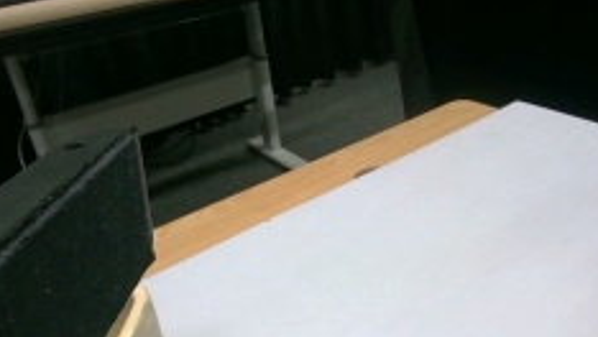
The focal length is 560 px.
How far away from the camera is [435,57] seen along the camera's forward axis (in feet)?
5.28

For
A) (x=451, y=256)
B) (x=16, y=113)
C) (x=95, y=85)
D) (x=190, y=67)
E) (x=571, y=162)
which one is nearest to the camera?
(x=451, y=256)

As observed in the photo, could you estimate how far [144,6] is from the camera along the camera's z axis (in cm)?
119.5

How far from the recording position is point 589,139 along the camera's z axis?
0.61 meters

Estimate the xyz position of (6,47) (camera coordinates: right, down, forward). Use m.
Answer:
(-0.524, -0.219, 1.055)

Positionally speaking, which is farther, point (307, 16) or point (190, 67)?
point (307, 16)

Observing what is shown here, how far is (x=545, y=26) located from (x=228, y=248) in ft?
3.42

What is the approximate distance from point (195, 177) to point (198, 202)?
0.19 metres

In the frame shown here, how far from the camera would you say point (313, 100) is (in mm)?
2597

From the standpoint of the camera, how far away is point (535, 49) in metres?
1.29

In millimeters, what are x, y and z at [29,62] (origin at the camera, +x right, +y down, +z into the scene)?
(-865, -343, 1885)

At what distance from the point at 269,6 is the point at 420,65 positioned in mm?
984

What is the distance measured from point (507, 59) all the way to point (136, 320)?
4.355 feet

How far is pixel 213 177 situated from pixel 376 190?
1540 millimetres

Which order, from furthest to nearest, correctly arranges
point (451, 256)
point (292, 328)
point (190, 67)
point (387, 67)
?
point (387, 67)
point (190, 67)
point (451, 256)
point (292, 328)

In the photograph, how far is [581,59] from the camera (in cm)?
116.1

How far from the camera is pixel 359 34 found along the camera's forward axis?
2.73 metres

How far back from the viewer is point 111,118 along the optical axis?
5.874 ft

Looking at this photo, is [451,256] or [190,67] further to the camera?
[190,67]

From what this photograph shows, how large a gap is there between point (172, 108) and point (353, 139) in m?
0.69

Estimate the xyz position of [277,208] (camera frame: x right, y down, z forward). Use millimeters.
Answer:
(-21, 42, 594)

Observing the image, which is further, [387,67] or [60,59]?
[387,67]

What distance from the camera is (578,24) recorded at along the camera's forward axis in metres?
1.14
